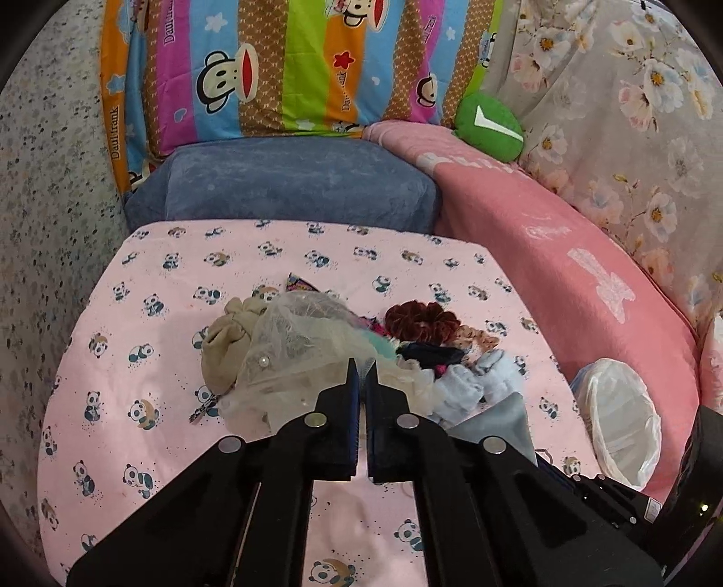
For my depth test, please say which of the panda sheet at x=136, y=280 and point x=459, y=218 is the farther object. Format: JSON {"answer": "point x=459, y=218"}
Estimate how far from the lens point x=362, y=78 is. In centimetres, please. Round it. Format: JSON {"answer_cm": 73}
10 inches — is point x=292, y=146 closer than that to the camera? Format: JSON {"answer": false}
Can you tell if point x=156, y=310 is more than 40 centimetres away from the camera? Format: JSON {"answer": false}
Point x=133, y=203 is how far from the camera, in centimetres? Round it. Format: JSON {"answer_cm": 59}
